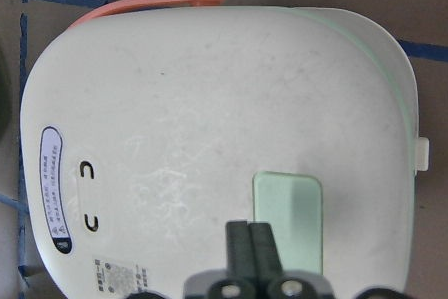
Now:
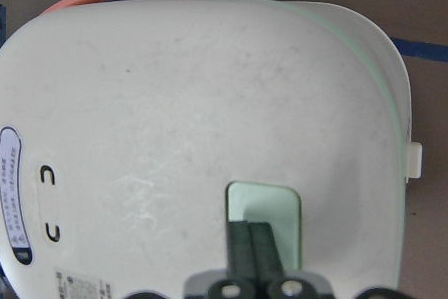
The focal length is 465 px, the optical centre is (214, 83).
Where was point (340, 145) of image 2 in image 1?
[356, 137]
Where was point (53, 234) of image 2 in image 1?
[92, 224]
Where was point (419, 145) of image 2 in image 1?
[426, 140]
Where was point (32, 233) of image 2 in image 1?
[72, 224]
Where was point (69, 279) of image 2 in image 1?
[107, 265]
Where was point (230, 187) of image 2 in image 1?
[256, 177]
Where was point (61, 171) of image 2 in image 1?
[100, 166]
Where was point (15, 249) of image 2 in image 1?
[55, 239]
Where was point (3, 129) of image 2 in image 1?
[45, 129]
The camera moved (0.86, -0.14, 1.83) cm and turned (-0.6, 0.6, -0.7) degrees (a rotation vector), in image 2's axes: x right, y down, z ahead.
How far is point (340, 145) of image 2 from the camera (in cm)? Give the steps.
Same point in image 1: (356, 137)
Lens distortion: small
Without the rotation = (356, 137) rotated by (0.6, -0.6, 0.7) degrees = (350, 134)
Parallax in y = 134 - 145 = -11 px
Pixels from centre = 134 - 83 = 51 px
Depth = (focal length × move down - pixels from centre × move ahead) / parallax = (465 × (-0.14) - 51 × 1.83) / (-11) = (-65.1 - 93.33) / (-11) = -158.43 / (-11) = 14.4 cm
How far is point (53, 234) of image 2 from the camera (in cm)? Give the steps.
Same point in image 1: (92, 224)
Lens distortion: small
Without the rotation = (92, 224) rotated by (0.6, -0.6, 0.7) degrees = (85, 218)
Parallax in x = 85 - 53 = 32 px
Pixels from centre = 85 - 214 = -129 px
Depth = (focal length × move right - pixels from centre × move ahead) / parallax = (465 × 0.86 - (-129) × 1.83) / 32 = (399.9 - (-236.07)) / 32 = 635.97 / 32 = 19.9 cm
